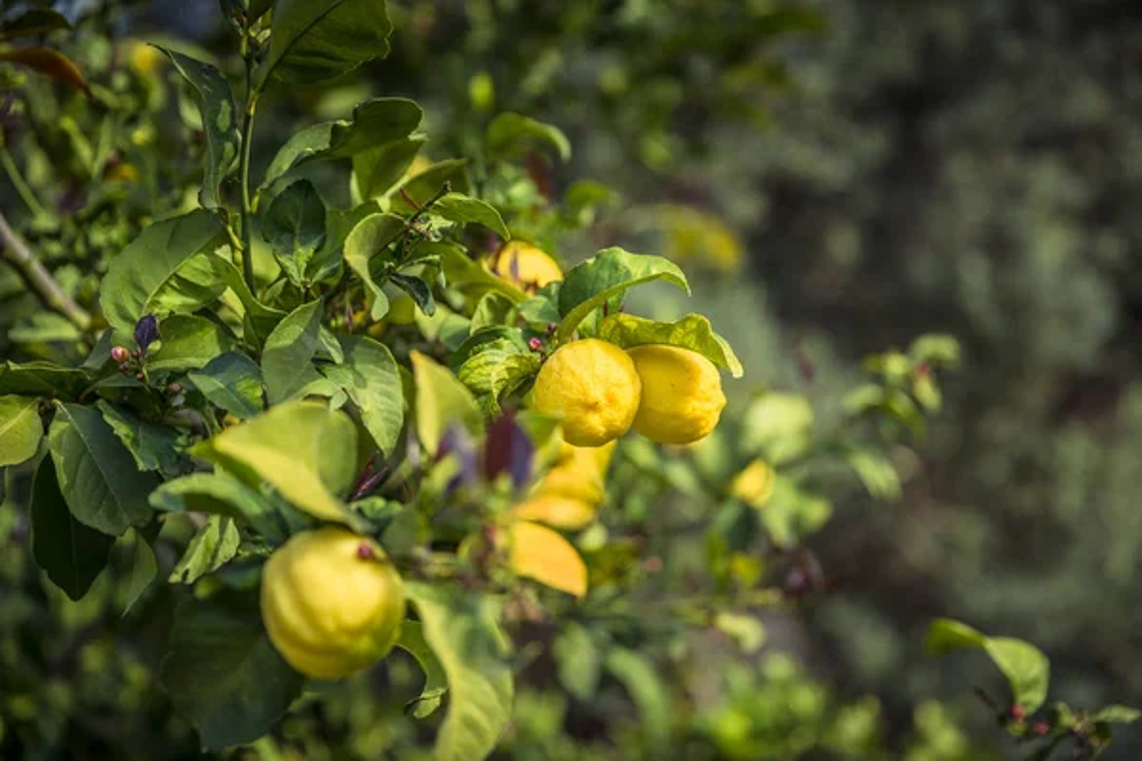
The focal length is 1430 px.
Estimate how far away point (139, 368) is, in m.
0.757
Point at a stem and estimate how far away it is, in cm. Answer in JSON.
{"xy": [246, 166], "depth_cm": 75.1}
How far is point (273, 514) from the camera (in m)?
0.655
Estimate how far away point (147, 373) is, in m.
0.762
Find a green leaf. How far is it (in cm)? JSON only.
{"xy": [294, 455], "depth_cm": 62.9}
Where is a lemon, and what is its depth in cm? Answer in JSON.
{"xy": [332, 602], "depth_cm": 61.3}
